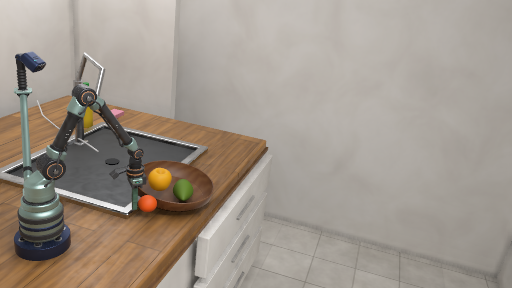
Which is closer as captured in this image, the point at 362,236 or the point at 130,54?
the point at 130,54

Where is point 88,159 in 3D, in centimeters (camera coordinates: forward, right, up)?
(217.9, -82.4, -7.6)

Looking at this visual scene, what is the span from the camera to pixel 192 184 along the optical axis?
2.039 metres

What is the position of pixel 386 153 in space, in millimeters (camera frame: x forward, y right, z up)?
(3123, 920, -67)

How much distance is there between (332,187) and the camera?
10.933ft

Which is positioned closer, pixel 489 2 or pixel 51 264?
pixel 51 264

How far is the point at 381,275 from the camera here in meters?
3.048

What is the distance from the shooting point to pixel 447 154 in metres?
2.999

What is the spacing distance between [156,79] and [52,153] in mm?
1782

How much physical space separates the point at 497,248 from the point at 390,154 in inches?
39.22

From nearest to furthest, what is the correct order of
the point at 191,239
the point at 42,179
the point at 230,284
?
the point at 42,179 → the point at 191,239 → the point at 230,284

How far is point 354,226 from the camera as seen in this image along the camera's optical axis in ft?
11.100

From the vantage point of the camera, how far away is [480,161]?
2.949 metres

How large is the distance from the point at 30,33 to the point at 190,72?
1.100 meters

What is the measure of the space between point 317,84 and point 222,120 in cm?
79.6

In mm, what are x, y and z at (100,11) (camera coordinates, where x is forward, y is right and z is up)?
(3087, -1084, 924)

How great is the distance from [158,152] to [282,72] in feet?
3.957

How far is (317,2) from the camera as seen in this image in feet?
9.615

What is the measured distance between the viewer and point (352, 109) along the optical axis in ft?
10.150

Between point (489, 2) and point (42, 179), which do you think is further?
point (489, 2)

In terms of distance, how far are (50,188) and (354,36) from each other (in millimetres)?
2168

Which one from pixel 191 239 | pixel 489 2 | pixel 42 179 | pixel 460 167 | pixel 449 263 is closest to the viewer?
pixel 42 179

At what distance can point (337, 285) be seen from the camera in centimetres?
289.4
